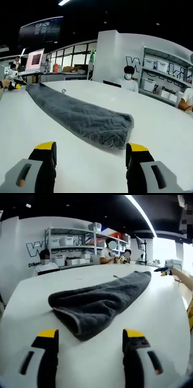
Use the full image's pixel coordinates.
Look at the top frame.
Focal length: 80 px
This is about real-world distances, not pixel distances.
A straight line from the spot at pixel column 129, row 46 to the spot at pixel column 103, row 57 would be 1.0 metres long.
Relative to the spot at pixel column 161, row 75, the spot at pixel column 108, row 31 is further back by 0.7 metres.
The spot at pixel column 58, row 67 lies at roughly 2.5 metres from the camera.
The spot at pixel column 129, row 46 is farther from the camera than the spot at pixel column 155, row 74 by 0.3 metres.
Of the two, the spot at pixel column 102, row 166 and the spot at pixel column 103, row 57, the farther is the spot at pixel column 103, row 57.
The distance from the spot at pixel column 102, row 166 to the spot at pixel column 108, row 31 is 3.5 metres.
